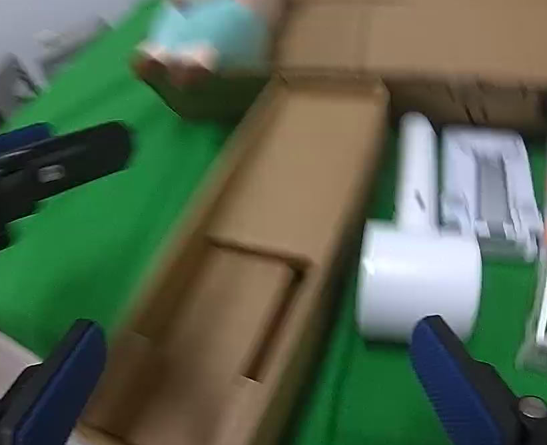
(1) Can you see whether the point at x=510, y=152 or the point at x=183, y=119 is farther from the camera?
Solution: the point at x=183, y=119
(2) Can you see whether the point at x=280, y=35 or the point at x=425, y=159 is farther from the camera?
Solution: the point at x=280, y=35
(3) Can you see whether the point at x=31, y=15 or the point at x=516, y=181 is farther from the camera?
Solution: the point at x=31, y=15
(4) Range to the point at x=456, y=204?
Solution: 26.3 cm
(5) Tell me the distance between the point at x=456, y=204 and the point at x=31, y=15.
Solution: 262.0 cm
